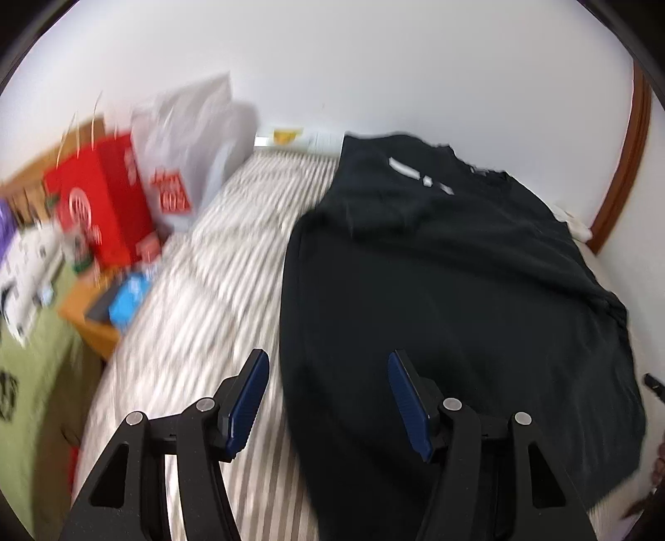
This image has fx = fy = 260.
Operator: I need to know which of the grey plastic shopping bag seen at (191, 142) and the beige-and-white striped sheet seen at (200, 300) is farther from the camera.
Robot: Farther: the grey plastic shopping bag
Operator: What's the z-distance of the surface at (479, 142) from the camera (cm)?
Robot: The camera is 40.7 cm from the surface at (479, 142).
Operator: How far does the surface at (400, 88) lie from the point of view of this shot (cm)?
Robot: 35.9 cm.
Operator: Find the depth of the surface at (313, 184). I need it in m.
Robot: It's 0.350 m away.
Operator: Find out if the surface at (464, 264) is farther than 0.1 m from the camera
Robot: Yes
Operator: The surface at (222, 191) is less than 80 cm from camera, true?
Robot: Yes
